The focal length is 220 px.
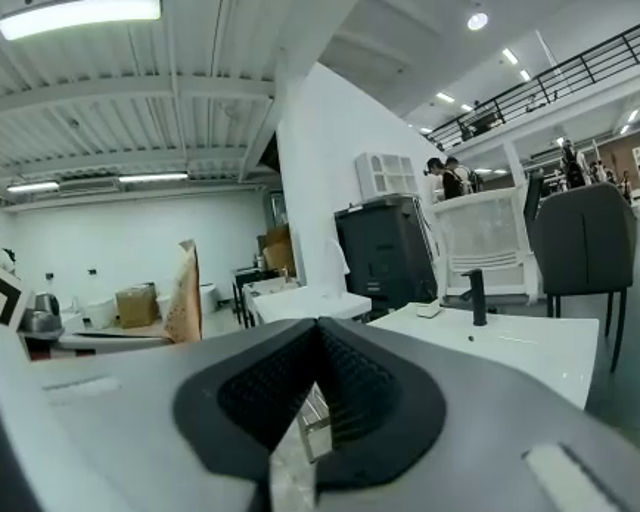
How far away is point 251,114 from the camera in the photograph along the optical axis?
2.450 m

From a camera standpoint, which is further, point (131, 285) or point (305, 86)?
point (131, 285)

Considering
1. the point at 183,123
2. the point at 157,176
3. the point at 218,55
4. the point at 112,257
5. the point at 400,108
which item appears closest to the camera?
the point at 218,55

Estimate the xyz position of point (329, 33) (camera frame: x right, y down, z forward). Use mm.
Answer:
(78, -1613, 1128)

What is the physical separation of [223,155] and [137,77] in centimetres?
198.7

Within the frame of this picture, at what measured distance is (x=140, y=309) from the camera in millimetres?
3497

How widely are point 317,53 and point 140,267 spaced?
191.80 inches

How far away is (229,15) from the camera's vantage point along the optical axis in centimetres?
97.8

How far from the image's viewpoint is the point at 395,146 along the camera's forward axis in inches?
127.69

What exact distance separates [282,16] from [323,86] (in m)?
1.755

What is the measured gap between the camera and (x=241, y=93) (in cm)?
175.7

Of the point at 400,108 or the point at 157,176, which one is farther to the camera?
the point at 400,108

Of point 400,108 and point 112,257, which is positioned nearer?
point 112,257

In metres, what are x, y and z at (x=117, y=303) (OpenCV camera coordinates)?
(-3.653, 1.041, 3.287)

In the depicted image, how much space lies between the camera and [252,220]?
15.535 ft

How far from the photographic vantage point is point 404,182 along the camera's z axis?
2.992 meters

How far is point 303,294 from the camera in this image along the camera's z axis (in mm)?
1488

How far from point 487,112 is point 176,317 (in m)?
6.813

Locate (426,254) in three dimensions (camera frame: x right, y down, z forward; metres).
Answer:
(0.765, 0.009, 1.528)

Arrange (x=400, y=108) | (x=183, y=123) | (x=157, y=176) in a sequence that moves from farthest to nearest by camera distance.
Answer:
(x=400, y=108)
(x=157, y=176)
(x=183, y=123)

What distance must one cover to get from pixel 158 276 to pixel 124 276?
730 millimetres

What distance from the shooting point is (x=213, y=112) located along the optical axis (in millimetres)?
2234

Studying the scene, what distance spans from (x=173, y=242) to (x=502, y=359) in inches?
199.59
